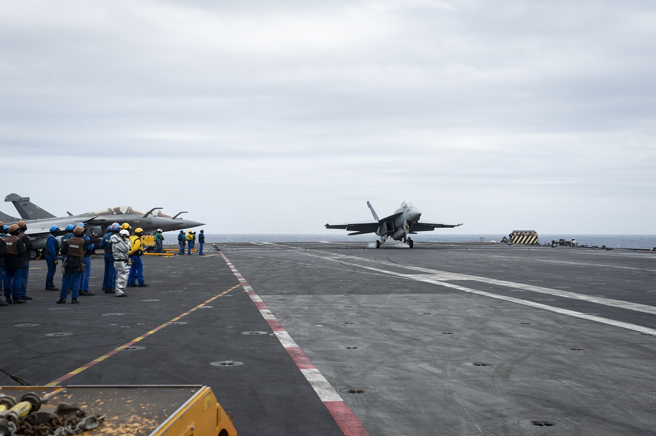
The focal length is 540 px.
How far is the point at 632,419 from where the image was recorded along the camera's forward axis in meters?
4.95

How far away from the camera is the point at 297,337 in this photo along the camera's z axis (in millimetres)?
8953

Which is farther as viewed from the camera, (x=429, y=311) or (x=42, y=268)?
(x=42, y=268)

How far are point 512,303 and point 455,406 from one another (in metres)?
8.69

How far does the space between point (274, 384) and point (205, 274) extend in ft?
55.7

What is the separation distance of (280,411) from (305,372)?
144 centimetres

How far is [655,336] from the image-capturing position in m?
9.08

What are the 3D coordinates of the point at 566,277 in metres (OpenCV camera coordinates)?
(9.04, 2.27, 20.64)

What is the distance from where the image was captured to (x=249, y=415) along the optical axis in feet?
16.6

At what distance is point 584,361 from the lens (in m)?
7.30

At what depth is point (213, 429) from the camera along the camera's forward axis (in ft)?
11.7

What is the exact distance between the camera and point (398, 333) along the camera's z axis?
30.6 feet

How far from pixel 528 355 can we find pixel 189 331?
5.54 m

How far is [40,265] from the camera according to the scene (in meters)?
29.7

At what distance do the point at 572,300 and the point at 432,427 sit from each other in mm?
10550

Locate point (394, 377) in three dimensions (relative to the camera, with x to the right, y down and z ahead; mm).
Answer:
(787, 1888, 6441)

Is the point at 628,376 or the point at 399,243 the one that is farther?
the point at 399,243

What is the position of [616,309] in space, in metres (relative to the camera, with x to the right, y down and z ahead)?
(6.54, 2.07, 12.30)

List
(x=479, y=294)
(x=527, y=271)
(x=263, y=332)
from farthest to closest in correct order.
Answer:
(x=527, y=271) > (x=479, y=294) > (x=263, y=332)

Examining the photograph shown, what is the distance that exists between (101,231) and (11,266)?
22504 mm

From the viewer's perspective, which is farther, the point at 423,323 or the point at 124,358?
the point at 423,323

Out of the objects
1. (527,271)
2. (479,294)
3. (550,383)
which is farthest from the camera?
(527,271)

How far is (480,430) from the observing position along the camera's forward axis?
4676 mm
